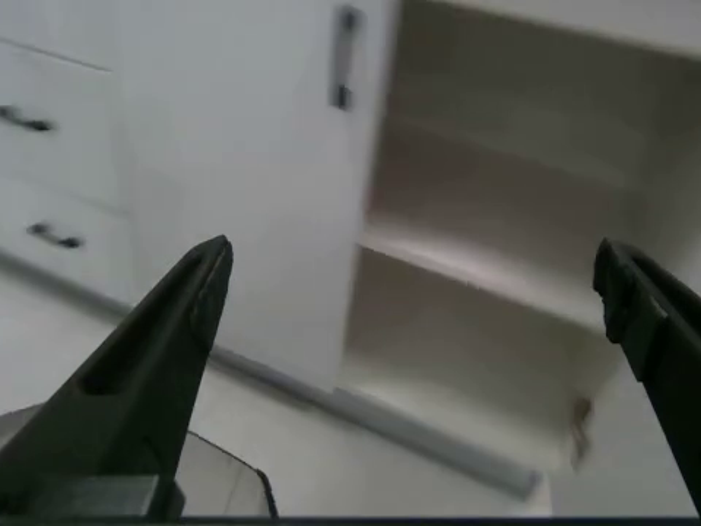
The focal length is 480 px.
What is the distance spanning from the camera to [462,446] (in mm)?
781

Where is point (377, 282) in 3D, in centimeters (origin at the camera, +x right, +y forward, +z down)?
(5.4, 95.5, 4.0)

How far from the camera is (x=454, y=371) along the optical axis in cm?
80.4

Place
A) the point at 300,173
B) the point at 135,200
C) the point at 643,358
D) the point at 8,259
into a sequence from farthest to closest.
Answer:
the point at 8,259 → the point at 135,200 → the point at 300,173 → the point at 643,358

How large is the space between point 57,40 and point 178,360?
0.76 metres

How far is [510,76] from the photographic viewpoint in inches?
34.86

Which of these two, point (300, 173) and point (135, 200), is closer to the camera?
point (300, 173)

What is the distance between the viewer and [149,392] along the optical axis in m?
0.08

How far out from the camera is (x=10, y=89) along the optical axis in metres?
0.77

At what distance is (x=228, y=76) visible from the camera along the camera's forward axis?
585 mm

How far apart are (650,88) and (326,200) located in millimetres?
629

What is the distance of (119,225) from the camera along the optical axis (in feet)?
2.67

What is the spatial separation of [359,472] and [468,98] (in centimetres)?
73.2

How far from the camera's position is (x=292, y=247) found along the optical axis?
2.209 feet

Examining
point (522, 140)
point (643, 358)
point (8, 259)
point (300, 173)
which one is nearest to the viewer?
point (643, 358)

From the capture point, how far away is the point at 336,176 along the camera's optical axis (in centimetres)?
58.7

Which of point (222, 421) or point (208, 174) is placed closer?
point (208, 174)

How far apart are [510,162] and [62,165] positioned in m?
0.79

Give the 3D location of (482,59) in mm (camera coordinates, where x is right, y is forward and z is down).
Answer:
(253, 892, -390)

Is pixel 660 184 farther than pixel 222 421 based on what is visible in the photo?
No

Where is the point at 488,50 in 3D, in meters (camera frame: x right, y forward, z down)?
(0.260, 0.879, -0.402)

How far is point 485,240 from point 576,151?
1.312 ft
